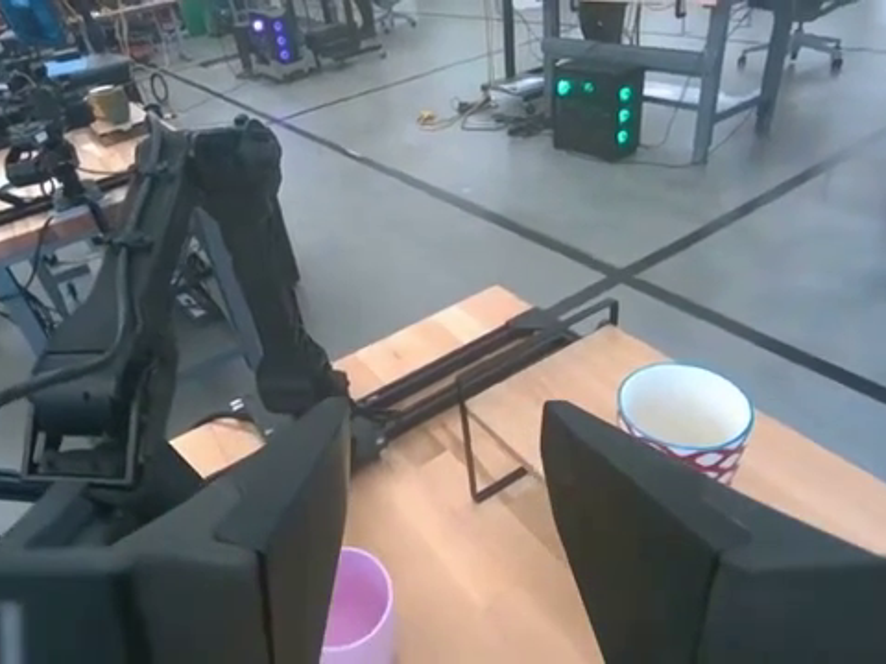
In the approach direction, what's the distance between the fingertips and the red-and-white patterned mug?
10.6 in
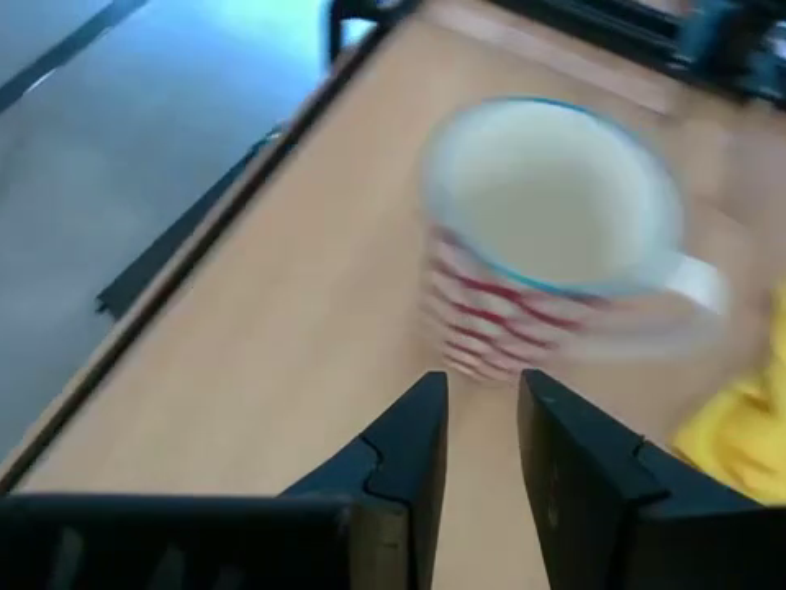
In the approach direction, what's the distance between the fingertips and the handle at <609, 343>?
12.4 in
